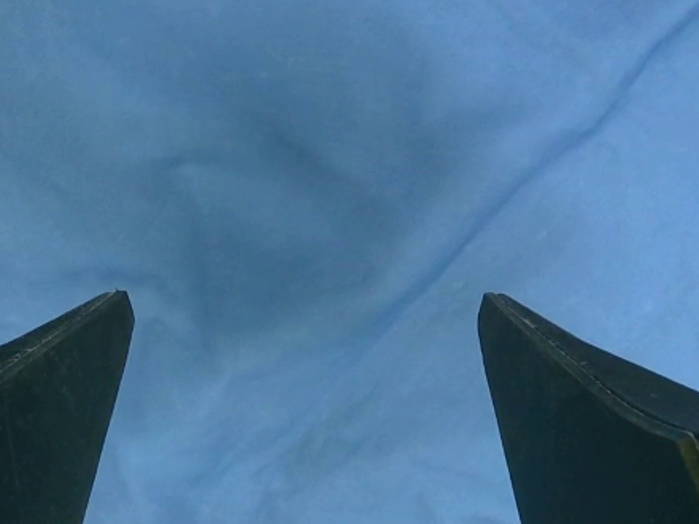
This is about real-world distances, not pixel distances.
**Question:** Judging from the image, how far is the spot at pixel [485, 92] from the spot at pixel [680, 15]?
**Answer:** Best guess: 64 millimeters.

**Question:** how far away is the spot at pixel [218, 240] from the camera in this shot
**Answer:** The depth is 203 millimeters.

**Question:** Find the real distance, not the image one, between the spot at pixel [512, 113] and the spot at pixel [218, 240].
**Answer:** About 103 millimeters.

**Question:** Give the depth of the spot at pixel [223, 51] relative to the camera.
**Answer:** It's roughly 185 millimeters from the lens.

